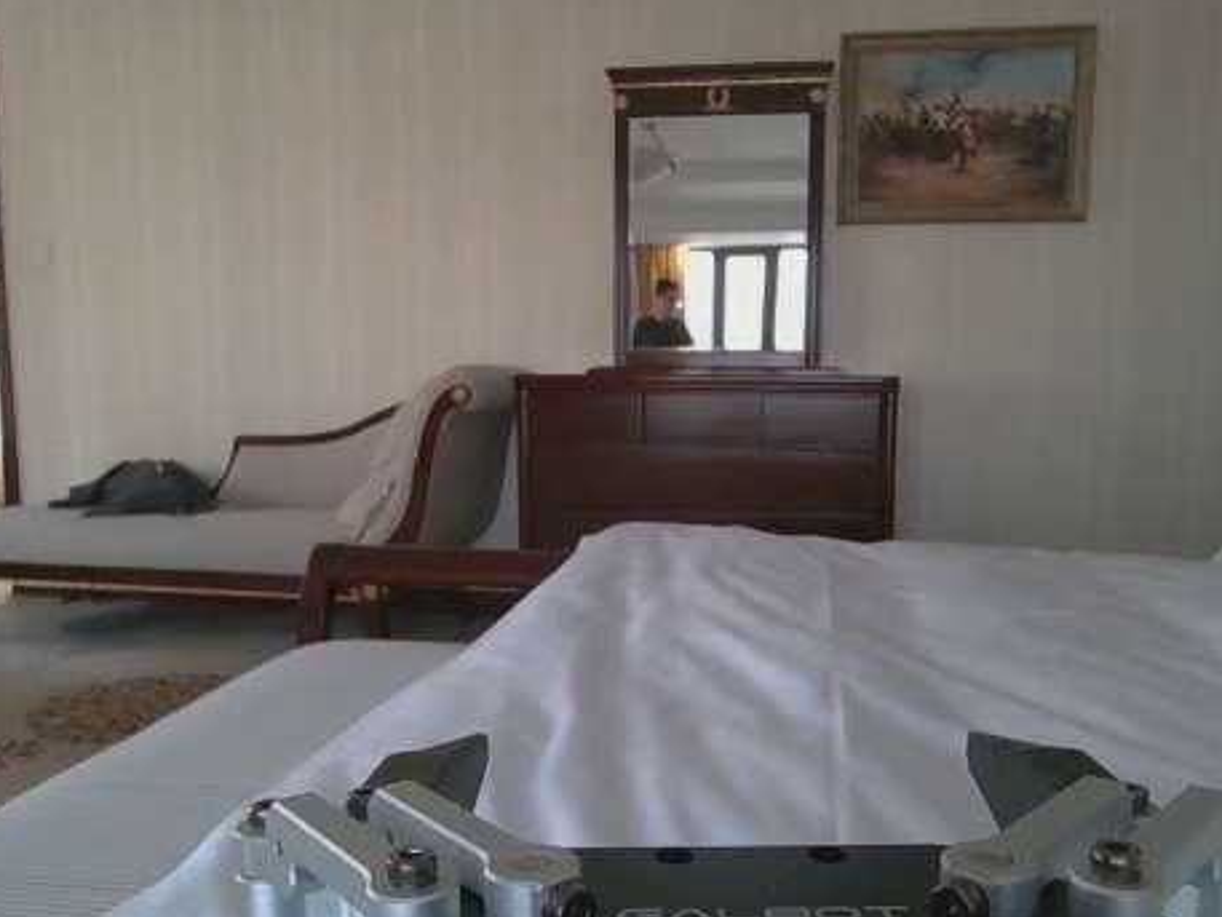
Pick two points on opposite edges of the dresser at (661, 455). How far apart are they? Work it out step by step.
True size ≈ 113.4 cm
Endpoints: (518, 458), (895, 451)
Apparent size = √((895 - 518)² + (458 - 451)²) = 377 px
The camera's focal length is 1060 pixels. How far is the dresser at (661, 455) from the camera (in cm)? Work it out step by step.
Distance = focal length · true size / apparent size = 1060 · 113.4 / 377 = 318.8 cm
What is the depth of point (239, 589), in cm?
312.4
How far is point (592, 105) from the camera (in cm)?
353.0
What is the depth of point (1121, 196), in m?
3.353
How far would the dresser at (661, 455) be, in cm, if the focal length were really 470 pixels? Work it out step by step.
Distance = focal length · true size / apparent size = 470 · 113.4 / 377 = 141.4 cm
